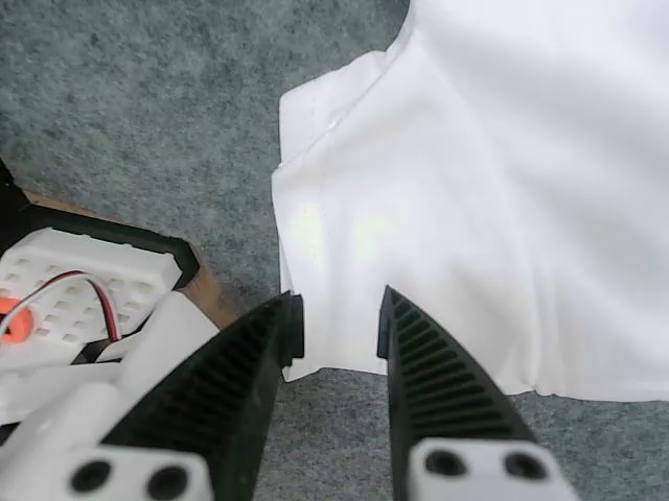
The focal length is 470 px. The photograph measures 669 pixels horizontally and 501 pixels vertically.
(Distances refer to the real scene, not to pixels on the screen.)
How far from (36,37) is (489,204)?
151 mm

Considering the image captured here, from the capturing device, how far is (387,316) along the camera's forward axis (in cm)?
12.9

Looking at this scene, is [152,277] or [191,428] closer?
[191,428]

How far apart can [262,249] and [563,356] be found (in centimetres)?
11.7

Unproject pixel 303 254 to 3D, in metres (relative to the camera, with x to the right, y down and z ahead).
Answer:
(-0.009, 0.003, 0.165)

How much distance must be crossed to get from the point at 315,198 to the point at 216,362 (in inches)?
2.85

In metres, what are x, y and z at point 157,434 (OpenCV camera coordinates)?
(-0.029, 0.033, 0.082)

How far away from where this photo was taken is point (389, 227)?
16.1 cm

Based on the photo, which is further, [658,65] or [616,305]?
[616,305]

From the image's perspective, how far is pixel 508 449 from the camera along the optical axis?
0.255 feet

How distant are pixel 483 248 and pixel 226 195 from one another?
91 mm

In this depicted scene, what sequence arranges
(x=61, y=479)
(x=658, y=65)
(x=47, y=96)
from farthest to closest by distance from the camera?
(x=47, y=96)
(x=658, y=65)
(x=61, y=479)

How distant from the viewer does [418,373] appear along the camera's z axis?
0.10m

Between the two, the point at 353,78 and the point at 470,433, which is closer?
the point at 470,433

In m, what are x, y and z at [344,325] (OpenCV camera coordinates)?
(0.006, 0.030, 0.176)

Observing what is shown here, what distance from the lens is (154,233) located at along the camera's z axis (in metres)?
0.18

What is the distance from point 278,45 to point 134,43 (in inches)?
1.74

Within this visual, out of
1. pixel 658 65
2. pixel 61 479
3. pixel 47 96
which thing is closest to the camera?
pixel 61 479

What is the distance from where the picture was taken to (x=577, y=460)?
22.0cm

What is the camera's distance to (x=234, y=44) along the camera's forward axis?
0.14 m

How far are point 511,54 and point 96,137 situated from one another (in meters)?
0.13

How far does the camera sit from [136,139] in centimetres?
15.9

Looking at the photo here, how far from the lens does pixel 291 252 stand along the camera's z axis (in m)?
0.17
